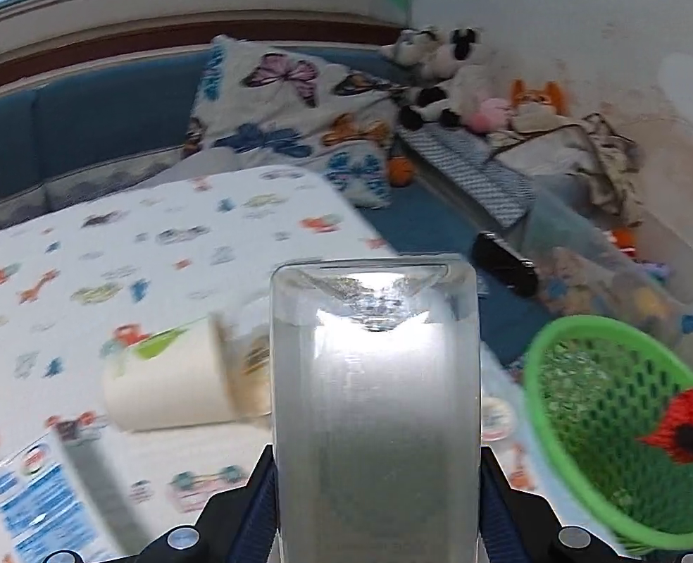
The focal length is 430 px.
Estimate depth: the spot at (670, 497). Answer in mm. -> 337 mm.
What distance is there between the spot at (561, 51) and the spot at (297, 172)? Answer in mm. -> 909 mm.
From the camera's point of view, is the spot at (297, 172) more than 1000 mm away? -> No.
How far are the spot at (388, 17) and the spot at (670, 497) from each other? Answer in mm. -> 1878 mm.
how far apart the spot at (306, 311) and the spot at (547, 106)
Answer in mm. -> 1146 mm.
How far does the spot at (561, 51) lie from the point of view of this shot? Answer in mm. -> 972 mm.
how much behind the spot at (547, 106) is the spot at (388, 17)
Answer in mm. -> 607 mm.
